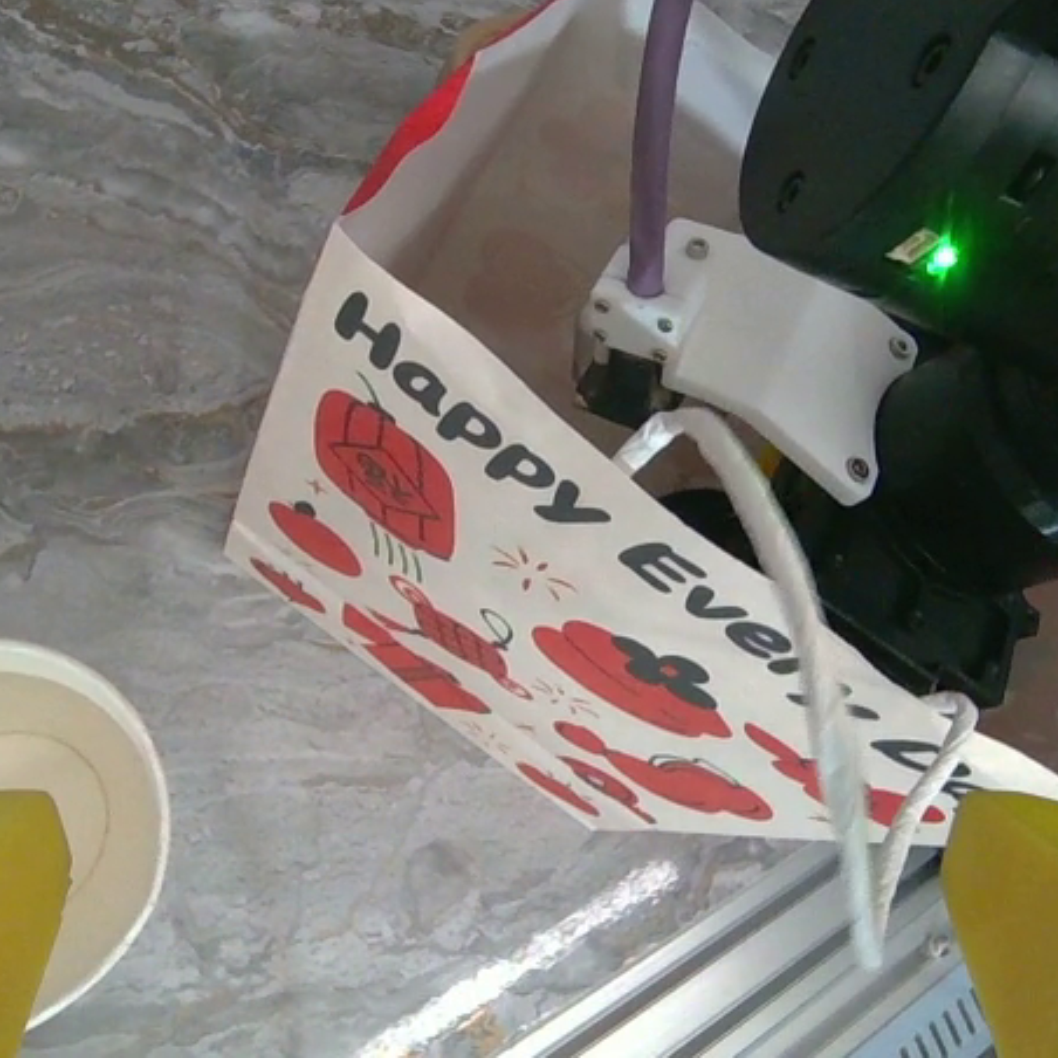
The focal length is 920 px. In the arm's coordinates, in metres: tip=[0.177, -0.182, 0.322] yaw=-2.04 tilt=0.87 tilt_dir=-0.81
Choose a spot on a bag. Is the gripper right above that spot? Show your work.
Bag: pixel (436, 506)
Going straight down, the gripper lands at: (224, 841)
Error right in the image ≈ 0.025 m
Error up in the image ≈ 0.078 m
Image right, in the arm's axes = (cos(yaw), sin(yaw)) = (cos(-2.04), sin(-2.04)) = (-0.452, -0.892)
Image up, in the arm's axes = (-sin(yaw), cos(yaw)) = (0.892, -0.452)
Move = error right × image right + error up × image up = 0.025 × (-0.452, -0.892) + 0.078 × (0.892, -0.452) = (0.058, -0.058) m
Goal = tip + move = (0.177, -0.182) + (0.058, -0.058) = (0.235, -0.240) m
Distance to move = √(0.058² + (-0.058)²) = 0.082 m
Lined up (within 0.02 m)? 0.082 ≥ 0.02, so no
